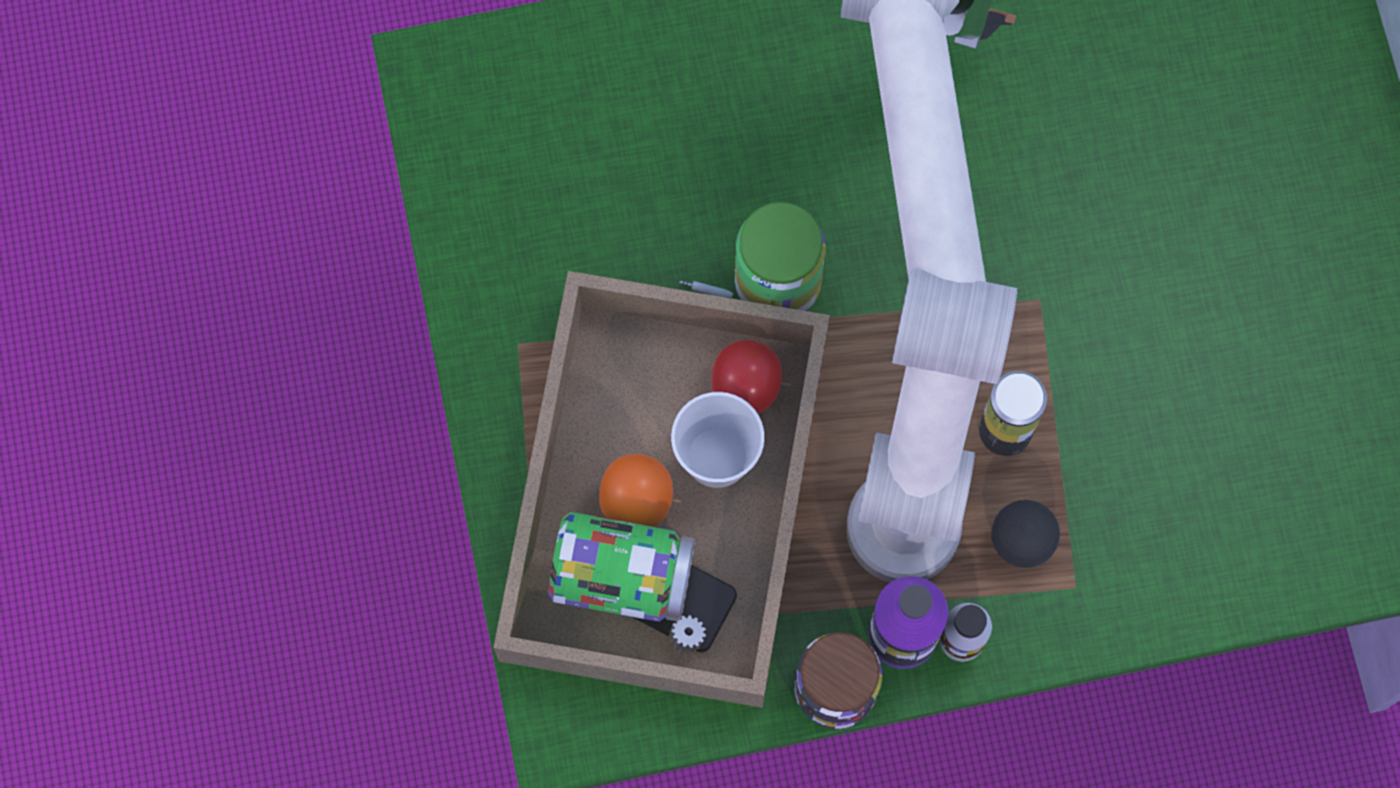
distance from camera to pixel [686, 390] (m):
2.89
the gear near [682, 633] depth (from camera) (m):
2.79
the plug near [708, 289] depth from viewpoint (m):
2.91
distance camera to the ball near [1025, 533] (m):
2.78
